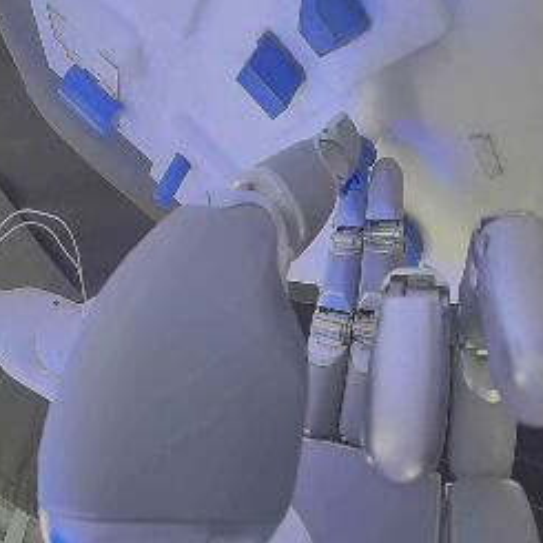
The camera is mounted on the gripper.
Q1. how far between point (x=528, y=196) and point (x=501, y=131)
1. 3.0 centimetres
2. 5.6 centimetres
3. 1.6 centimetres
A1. 1

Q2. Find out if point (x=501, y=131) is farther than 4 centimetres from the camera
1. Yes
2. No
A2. 1

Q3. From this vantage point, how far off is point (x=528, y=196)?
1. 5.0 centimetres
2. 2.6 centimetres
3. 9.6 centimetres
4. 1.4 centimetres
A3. 3

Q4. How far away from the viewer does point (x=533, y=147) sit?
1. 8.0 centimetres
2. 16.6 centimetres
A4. 1

